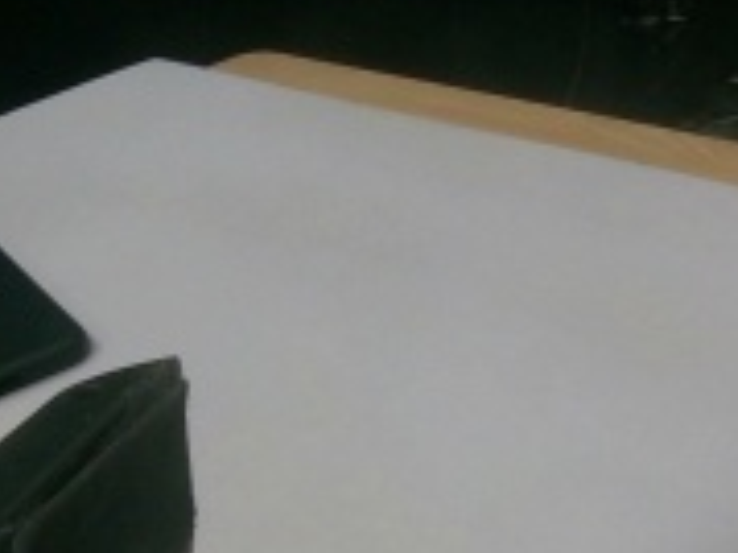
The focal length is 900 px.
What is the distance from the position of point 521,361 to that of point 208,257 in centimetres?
16.5

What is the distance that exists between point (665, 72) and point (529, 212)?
5.218 feet

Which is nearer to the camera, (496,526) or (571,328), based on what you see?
(496,526)

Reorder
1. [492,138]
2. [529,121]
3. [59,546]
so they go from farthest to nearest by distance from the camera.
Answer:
[529,121], [492,138], [59,546]

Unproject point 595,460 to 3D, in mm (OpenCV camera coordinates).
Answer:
(73, 59, 279)

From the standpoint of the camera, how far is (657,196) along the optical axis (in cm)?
43.2

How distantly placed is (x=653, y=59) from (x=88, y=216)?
156.5 centimetres

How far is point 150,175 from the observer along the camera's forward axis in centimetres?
51.4

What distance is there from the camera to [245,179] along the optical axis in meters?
0.495

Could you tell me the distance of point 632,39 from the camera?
1.716m

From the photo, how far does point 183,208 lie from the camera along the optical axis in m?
0.473

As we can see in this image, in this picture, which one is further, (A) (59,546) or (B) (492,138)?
(B) (492,138)

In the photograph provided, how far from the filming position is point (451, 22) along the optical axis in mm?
1600

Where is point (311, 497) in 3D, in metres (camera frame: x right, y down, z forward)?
(-0.018, 0.070, 0.281)

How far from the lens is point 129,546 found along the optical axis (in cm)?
8.1

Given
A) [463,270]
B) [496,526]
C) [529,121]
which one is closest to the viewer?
[496,526]

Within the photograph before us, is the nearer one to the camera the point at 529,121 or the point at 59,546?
the point at 59,546

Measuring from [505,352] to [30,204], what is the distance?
28.7 cm

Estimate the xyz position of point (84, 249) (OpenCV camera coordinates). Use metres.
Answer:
(-0.133, -0.012, 0.445)

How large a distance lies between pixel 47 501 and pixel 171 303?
32.8cm

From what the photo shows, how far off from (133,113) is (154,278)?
22.3 cm

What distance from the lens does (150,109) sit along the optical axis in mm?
606

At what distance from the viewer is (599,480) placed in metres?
0.271
